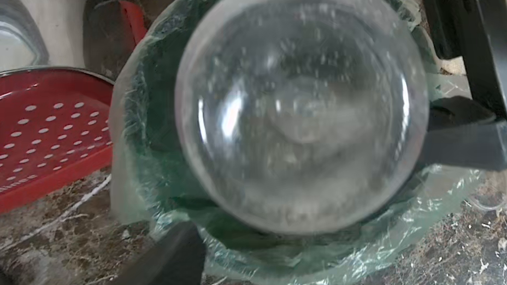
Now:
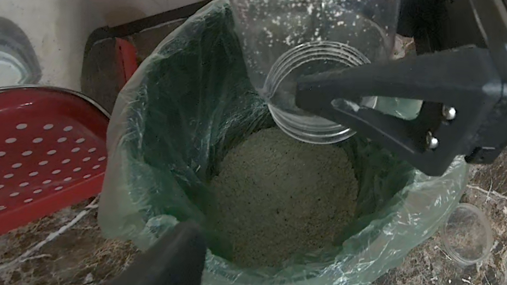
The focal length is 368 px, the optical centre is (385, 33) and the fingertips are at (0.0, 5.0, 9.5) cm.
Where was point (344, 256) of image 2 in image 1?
[363, 245]
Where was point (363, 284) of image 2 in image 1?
[384, 268]
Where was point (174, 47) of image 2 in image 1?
[169, 26]
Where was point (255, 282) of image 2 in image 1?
[273, 276]
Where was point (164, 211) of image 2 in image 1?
[176, 203]
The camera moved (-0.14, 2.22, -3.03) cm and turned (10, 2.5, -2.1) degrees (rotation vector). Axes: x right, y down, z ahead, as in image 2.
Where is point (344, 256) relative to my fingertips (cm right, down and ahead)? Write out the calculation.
Same point in image 1: (363, 245)
Lens distortion: small
Without the rotation = (363, 245) rotated by (-10, -2.5, 2.1) degrees = (333, 341)
Parallax in y = 341 - 256 = 85 px
Pixels from centre = 341 - 33 = 308 px
Depth = (focal length · move down - pixels from centre · move ahead) / parallax = (368 · 2.22 - 308 · (-3.03)) / 85 = (816.96 - (-933.24)) / 85 = 1750.2 / 85 = 20.6 cm
Right of the camera ≈ -2.3 cm
Down from the camera ≈ 11.7 cm
Offset = (right, down, depth) - fingertips = (-2.3, 11.7, 20.6) - (0.0, 5.0, 9.5) = (-2.3, 6.7, 11.1) cm
Between the fingers? no
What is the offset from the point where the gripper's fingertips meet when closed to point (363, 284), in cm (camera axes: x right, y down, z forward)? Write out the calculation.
Same point in image 1: (384, 268)
Lens distortion: small
Without the rotation = (384, 268) rotated by (-10, -2.5, 2.1) degrees = (355, 371)
Parallax in y = 371 - 284 = 87 px
Pixels from centre = 371 - 33 = 338 px
Depth = (focal length · move down - pixels from centre · move ahead) / parallax = (368 · 2.22 - 338 · (-3.03)) / 87 = (816.96 - (-1024.14)) / 87 = 1841.1 / 87 = 21.2 cm
Right of the camera ≈ -1.3 cm
Down from the camera ≈ 13.6 cm
Offset = (right, down, depth) - fingertips = (-1.3, 13.6, 21.2) - (0.0, 5.0, 9.5) = (-1.3, 8.6, 11.7) cm
Between the fingers? no
